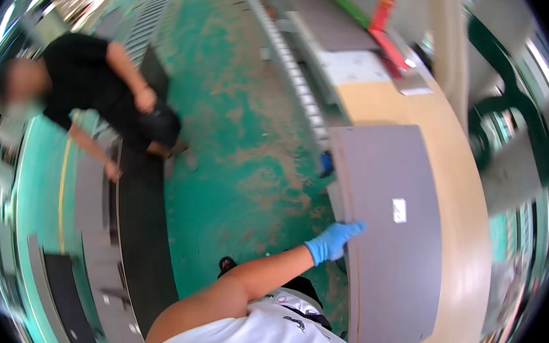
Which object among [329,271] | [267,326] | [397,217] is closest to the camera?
[267,326]

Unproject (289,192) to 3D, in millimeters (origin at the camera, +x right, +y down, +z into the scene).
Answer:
(108, 155, 1469)

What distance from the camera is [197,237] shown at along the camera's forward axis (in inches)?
53.00

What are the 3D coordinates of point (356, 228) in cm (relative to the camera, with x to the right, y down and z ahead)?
(19.3, 13.5, 43.2)

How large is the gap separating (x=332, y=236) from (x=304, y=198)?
103.0cm

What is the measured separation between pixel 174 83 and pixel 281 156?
4.442ft

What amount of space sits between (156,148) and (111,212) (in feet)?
1.833

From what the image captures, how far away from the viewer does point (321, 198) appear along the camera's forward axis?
1.466 meters

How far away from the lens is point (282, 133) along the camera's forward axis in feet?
5.613

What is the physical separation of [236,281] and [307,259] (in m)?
0.164

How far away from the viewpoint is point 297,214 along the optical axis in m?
1.384

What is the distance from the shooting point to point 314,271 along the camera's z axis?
1.209 metres

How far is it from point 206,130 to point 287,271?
1.479 metres

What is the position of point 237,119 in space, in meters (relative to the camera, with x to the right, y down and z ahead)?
(-0.313, -0.447, 1.661)

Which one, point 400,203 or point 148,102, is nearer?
point 400,203

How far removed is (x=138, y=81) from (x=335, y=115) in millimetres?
1461

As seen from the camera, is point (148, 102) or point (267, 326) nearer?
point (267, 326)

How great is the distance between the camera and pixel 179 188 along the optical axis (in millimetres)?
1432

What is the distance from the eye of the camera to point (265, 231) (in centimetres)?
140.4

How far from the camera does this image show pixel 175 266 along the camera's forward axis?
1.276m

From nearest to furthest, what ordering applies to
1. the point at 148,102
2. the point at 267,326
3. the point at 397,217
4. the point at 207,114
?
1. the point at 267,326
2. the point at 397,217
3. the point at 148,102
4. the point at 207,114

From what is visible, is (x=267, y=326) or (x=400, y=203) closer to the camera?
(x=267, y=326)

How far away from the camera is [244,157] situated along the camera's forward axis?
1536 millimetres
